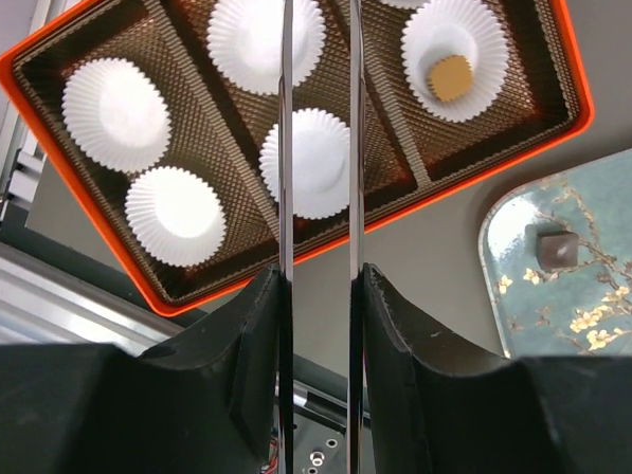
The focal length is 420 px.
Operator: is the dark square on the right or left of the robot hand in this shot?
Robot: right
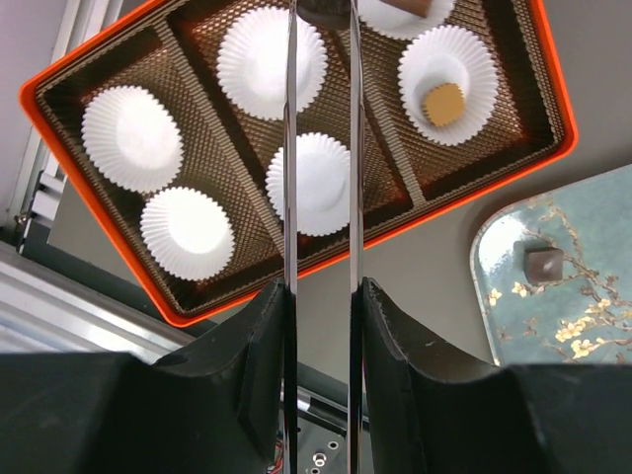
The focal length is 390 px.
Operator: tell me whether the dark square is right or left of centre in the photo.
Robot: right
